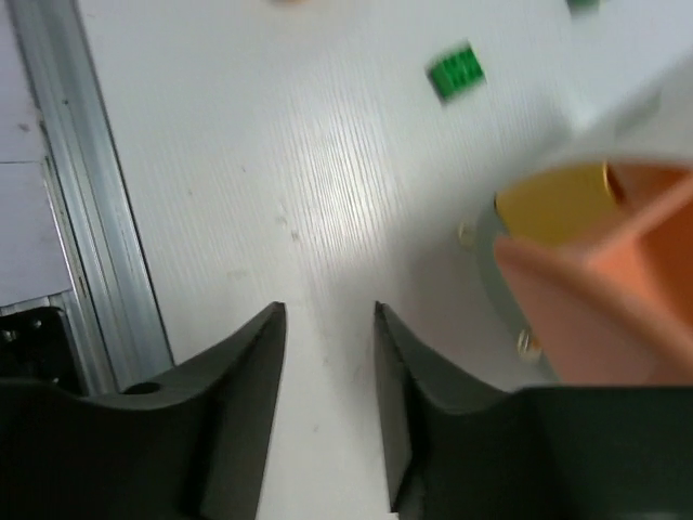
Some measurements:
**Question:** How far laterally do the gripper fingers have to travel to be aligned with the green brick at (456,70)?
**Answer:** 9.1 centimeters to the right.

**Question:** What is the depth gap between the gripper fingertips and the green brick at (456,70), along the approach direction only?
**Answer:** 24.9 centimeters.

